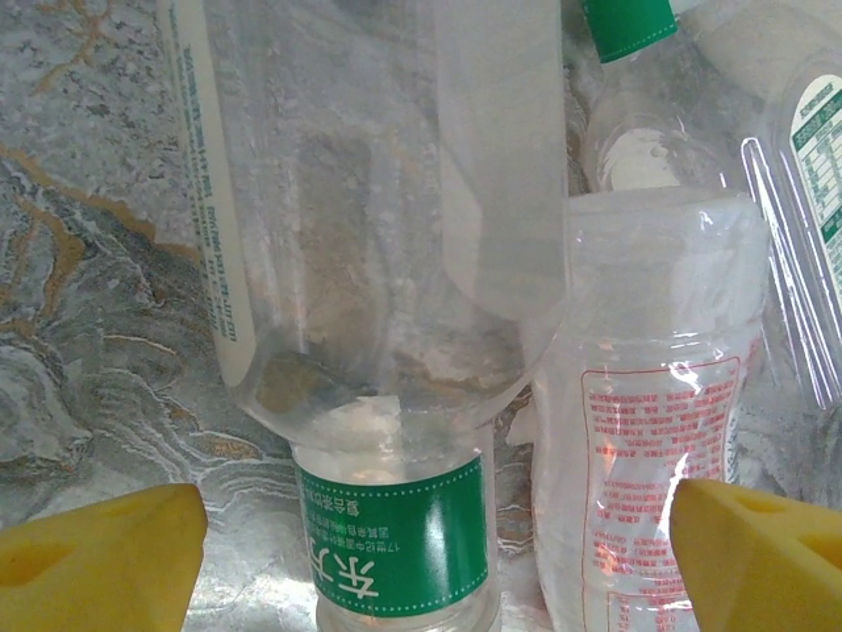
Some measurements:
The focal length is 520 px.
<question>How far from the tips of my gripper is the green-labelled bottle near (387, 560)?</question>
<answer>0.5 inches</answer>
